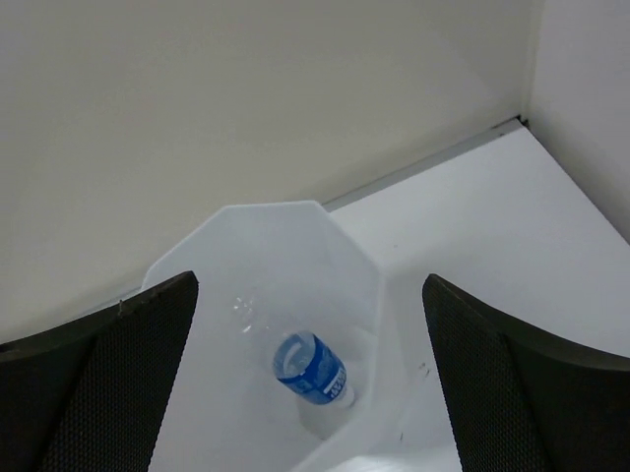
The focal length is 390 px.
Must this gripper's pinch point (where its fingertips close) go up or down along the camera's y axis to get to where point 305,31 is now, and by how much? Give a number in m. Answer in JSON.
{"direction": "up", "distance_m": 0.244}

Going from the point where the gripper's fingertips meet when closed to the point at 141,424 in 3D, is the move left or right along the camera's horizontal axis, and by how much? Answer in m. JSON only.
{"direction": "left", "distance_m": 0.045}

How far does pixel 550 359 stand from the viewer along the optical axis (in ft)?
0.227

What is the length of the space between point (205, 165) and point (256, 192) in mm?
98

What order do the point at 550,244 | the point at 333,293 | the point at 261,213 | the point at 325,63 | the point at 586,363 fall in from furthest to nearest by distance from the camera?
the point at 550,244, the point at 325,63, the point at 333,293, the point at 261,213, the point at 586,363

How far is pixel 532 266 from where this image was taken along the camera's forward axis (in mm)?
506

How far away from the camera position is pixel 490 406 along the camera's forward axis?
88 mm

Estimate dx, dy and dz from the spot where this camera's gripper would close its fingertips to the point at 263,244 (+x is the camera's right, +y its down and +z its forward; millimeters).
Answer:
(-52, -8, 220)

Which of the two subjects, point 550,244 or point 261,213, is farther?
point 550,244

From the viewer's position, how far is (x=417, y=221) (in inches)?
23.50

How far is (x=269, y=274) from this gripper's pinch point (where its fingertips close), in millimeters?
260

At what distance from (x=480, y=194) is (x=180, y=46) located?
0.450 metres

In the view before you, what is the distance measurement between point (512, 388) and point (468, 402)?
28mm

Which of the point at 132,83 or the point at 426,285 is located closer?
the point at 426,285

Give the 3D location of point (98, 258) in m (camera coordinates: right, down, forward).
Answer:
(-0.370, 0.041, 0.630)

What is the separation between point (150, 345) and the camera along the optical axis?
11.2 centimetres

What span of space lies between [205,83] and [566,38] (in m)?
0.438

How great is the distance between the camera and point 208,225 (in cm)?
34.2

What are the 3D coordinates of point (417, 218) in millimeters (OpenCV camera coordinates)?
(146, -22, 600)

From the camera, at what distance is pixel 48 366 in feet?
0.234

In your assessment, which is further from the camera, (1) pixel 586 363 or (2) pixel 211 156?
(2) pixel 211 156

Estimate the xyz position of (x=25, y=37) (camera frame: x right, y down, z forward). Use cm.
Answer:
(-28.0, -18.3, 35.9)

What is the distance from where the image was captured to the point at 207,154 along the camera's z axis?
526 mm

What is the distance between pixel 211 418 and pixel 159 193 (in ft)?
1.104

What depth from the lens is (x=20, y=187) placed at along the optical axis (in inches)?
19.02

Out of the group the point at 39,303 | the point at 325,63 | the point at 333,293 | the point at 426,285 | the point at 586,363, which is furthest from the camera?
the point at 39,303

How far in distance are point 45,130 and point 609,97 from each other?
64.8 centimetres
